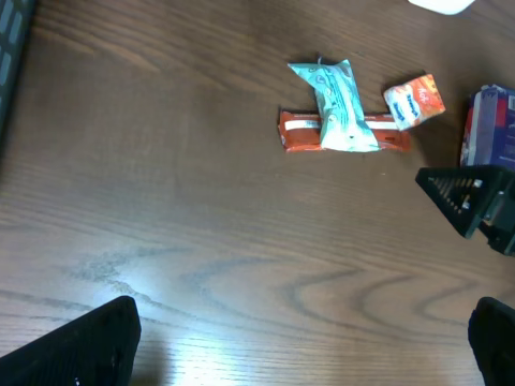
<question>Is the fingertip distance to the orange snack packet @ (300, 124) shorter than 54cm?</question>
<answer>yes</answer>
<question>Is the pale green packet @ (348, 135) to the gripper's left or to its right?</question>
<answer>right</answer>
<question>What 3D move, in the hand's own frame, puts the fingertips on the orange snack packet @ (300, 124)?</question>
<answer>0.1cm to the left; 3.4cm down; 32.6cm forward</answer>
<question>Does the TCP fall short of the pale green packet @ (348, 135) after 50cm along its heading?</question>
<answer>no</answer>
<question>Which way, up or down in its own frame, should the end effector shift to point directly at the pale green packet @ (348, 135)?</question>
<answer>down</answer>
